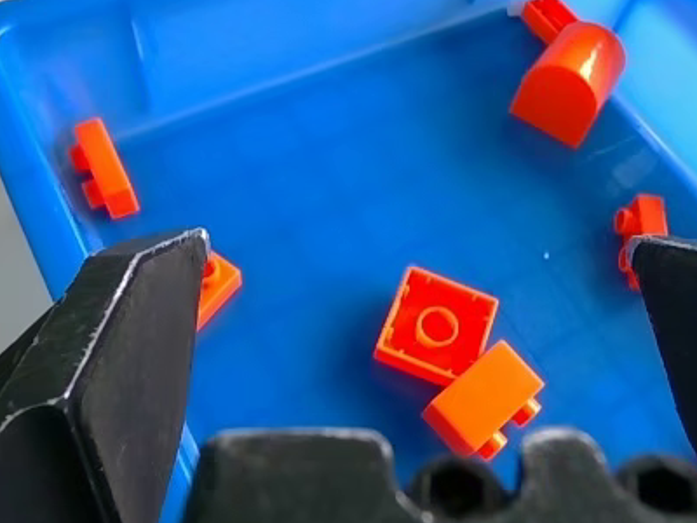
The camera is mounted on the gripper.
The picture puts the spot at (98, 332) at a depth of 67 mm.
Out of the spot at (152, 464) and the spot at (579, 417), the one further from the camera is the spot at (579, 417).
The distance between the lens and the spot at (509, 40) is 292 mm.
